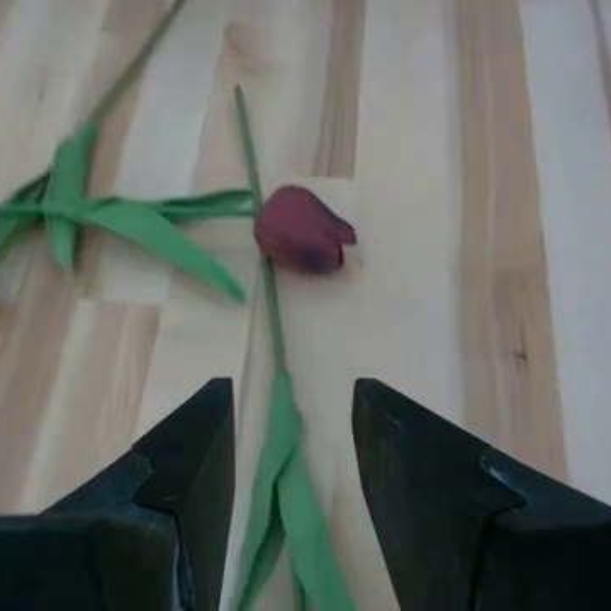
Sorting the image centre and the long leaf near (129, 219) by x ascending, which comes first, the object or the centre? the object
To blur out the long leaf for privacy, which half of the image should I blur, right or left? left
